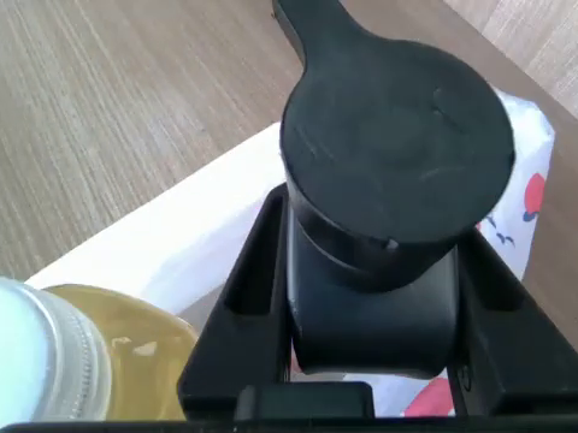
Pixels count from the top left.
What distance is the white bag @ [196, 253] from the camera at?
17.2 centimetres
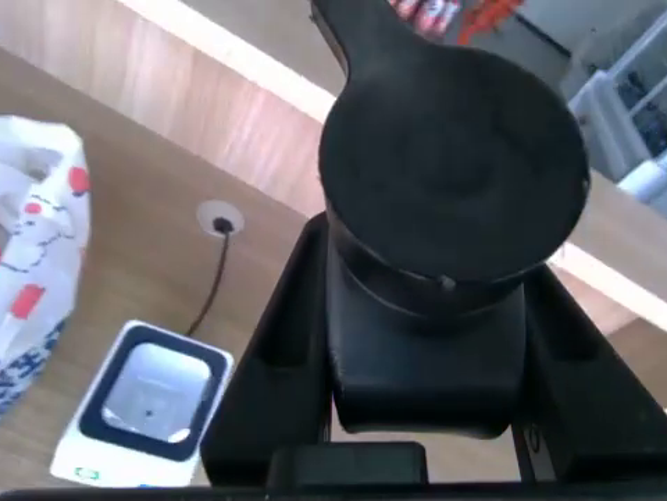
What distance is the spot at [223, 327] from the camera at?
48.3 centimetres
